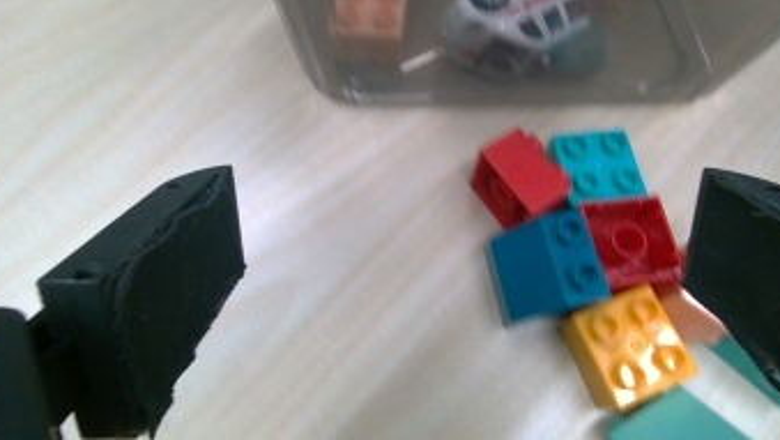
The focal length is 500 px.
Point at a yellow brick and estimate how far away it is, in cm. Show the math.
Location: (626, 344)
Edge pixels: (581, 371), (672, 325)
Size in pixels = sqrt((672 - 581)^2 + (371 - 325)^2) = 102 px
Actual size: about 3.5 cm
Depth = focal length * actual size / size in pixels = 500 * 3.5 / 102 = 17.2 cm
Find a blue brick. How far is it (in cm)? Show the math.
Location: (548, 266)
Edge pixels: (495, 284), (594, 251)
Size in pixels = sqrt((594 - 495)^2 + (284 - 251)^2) = 104 px
Actual size: about 3.7 cm
Depth = focal length * actual size / size in pixels = 500 * 3.7 / 104 = 17.8 cm
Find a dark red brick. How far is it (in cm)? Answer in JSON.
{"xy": [631, 243], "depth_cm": 18.6}
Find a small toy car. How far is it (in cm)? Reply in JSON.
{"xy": [518, 5], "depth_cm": 16.4}
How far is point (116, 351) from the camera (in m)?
0.060
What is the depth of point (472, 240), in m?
0.203
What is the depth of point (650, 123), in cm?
23.2
